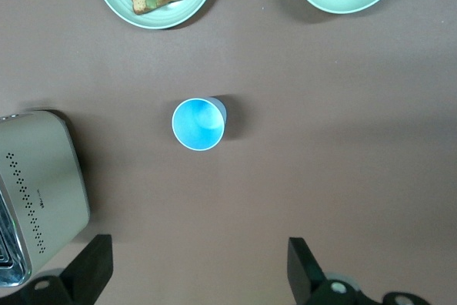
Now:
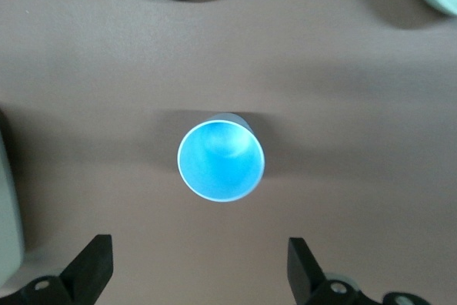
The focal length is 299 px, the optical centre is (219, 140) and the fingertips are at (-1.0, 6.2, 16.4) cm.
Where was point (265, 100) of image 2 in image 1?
[230, 85]
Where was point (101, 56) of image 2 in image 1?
[124, 72]
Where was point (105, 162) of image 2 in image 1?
[135, 142]
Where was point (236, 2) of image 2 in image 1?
[202, 24]
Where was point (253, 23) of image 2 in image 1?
[215, 35]
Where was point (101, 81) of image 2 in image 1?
[126, 88]
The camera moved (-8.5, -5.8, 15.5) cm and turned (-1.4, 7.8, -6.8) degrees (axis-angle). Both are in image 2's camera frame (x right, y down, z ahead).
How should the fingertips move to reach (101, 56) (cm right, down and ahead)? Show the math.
Match in image 1: (124, 72)
Lens distortion: small
Corrected for the turn = (124, 72) rotated by (1.4, -7.8, 6.8) degrees = (86, 46)
Shift in x = 86 - 101 = -15 px
Pixels from centre = 86 - 219 = -133 px
Depth = (focal length * move right - pixels from centre * move ahead) / shift = (299 * (-8.5) - (-133) * 15.5) / (-15) = (-2541.5 - (-2061.5)) / (-15) = -480 / (-15) = 32.0 cm
Right of the camera = (x - centre x) * depth / focal length = (101 - 219) * 32.0 / 299 = -12.6 cm
Down from the camera = (y - centre y) * depth / focal length = (56 - 140) * 32.0 / 299 = -9.0 cm
From the fingertips = (right, down, depth) - fingertips = (-12.6, -9.0, 32.0) - (-1.0, 6.2, 16.4) = (-11.6, -15.2, 15.6) cm
Between the fingers? no
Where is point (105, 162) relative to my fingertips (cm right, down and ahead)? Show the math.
Match in image 1: (135, 142)
Lens distortion: small
Corrected for the turn = (135, 142) rotated by (1.4, -7.8, 6.8) degrees = (90, 122)
Shift in y = 122 - 162 = -40 px
Pixels from centre = 122 - 140 = -18 px
Depth = (focal length * move down - pixels from centre * move ahead) / shift = (299 * (-5.8) - (-18) * 15.5) / (-40) = (-1734.2 - (-279)) / (-40) = -1455.2 / (-40) = 36.4 cm
Right of the camera = (x - centre x) * depth / focal length = (105 - 219) * 36.4 / 299 = -13.9 cm
Down from the camera = (y - centre y) * depth / focal length = (162 - 140) * 36.4 / 299 = 2.7 cm
From the fingertips = (right, down, depth) - fingertips = (-13.9, 2.7, 36.4) - (-1.0, 6.2, 16.4) = (-12.9, -3.5, 20.0) cm
Between the fingers? no
